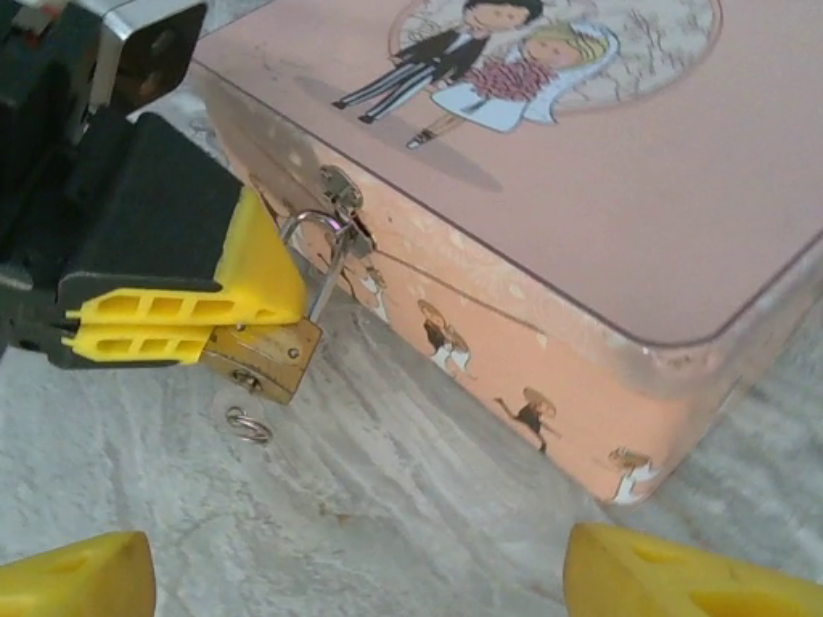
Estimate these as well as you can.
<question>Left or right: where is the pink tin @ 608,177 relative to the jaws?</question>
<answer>right</answer>
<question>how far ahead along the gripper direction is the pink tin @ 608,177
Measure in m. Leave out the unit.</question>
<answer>0.109</answer>
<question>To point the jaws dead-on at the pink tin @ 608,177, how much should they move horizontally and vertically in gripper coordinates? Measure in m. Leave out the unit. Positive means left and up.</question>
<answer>-0.072, 0.033</answer>
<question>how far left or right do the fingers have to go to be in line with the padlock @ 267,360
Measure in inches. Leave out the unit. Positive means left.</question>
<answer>1.0</answer>
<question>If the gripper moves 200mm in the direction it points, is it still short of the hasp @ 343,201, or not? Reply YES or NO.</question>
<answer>NO.</answer>
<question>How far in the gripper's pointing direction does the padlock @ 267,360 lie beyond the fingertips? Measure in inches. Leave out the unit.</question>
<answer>3.6</answer>
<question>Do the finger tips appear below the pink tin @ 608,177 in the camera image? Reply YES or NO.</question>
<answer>YES.</answer>
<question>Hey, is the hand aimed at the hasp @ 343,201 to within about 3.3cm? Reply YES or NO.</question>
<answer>YES.</answer>
